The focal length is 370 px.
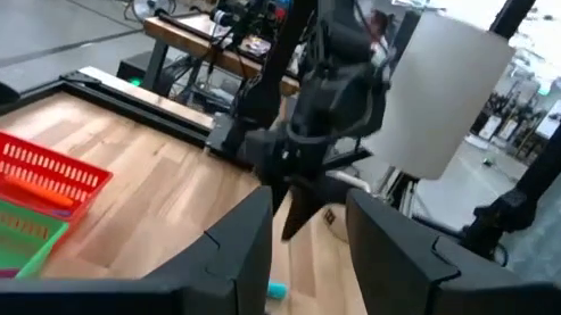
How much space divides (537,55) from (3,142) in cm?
518.4

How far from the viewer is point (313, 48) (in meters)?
0.46

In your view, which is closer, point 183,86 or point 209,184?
point 209,184

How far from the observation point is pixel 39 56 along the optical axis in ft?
9.42

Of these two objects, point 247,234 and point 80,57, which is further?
point 80,57

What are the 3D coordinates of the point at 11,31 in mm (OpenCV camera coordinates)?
(-2313, -1088, 3111)

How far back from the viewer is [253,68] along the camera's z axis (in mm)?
1731

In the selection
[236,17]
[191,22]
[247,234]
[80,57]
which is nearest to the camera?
[247,234]

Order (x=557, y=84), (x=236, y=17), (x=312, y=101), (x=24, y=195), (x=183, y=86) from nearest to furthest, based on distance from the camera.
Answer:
(x=312, y=101), (x=24, y=195), (x=236, y=17), (x=183, y=86), (x=557, y=84)

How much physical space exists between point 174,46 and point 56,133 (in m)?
1.23

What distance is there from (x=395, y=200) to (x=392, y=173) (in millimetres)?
81

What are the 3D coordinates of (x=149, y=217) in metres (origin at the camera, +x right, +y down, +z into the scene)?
(-0.185, 0.085, 0.526)

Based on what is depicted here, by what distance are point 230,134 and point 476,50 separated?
47.3cm

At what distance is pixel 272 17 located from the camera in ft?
6.46

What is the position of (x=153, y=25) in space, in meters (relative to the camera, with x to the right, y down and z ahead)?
(-0.598, -0.620, 1.704)

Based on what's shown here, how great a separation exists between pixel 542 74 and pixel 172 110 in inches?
193.25

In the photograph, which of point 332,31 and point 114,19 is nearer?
point 332,31

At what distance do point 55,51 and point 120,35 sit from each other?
1284 mm

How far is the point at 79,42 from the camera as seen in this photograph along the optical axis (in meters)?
3.49

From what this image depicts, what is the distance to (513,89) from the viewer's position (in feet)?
14.60

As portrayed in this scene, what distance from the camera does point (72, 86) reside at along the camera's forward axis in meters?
0.74

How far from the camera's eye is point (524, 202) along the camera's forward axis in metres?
0.80

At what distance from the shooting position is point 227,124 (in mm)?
872
